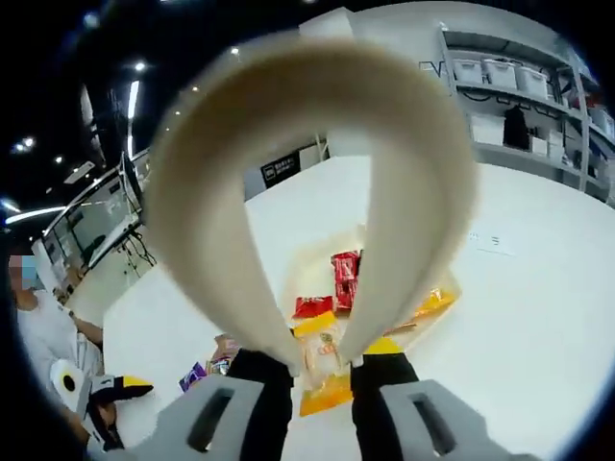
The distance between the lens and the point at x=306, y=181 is 69.8 cm.
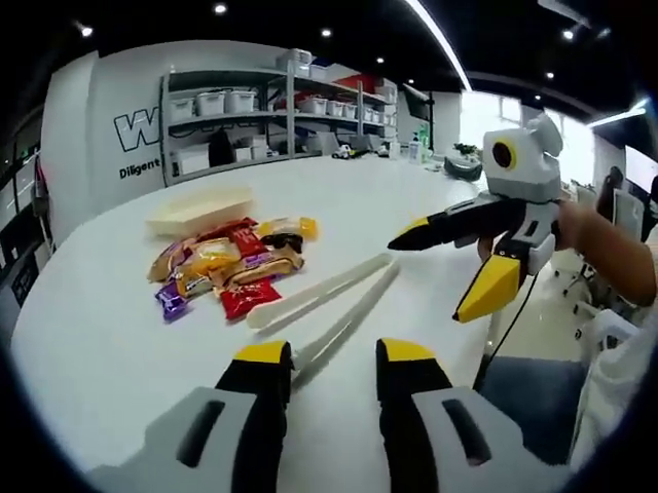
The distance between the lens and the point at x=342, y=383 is 10.3 cm.
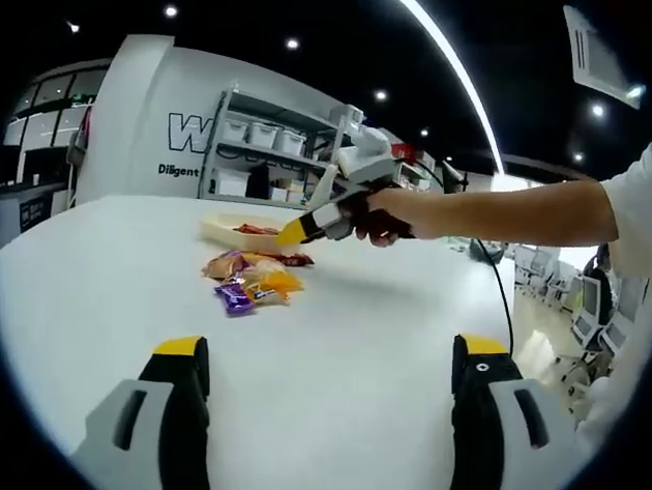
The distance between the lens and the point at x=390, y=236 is 28.6 cm.
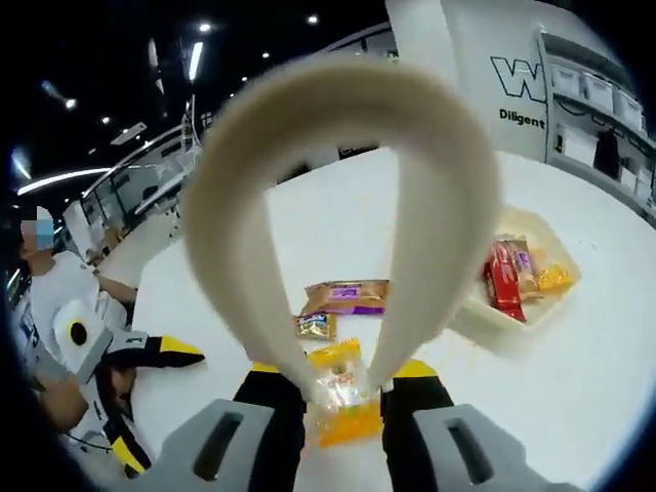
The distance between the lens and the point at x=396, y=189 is 39.4 cm.
